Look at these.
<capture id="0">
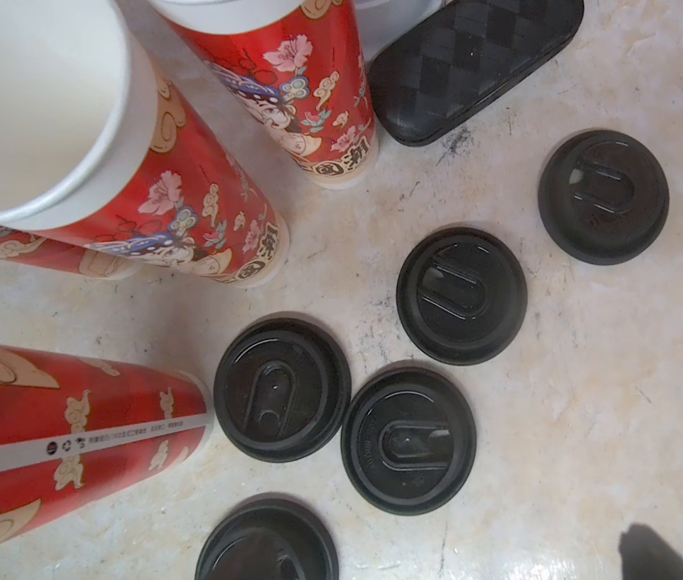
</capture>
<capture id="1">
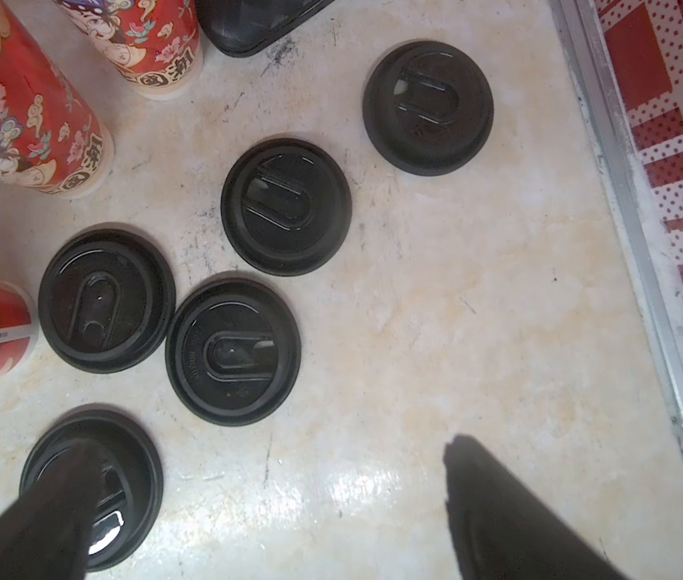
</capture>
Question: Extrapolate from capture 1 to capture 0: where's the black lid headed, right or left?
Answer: right

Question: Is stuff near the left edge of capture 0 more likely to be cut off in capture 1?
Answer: yes

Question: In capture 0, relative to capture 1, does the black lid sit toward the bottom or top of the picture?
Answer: bottom

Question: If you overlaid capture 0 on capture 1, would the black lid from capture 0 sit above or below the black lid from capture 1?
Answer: below

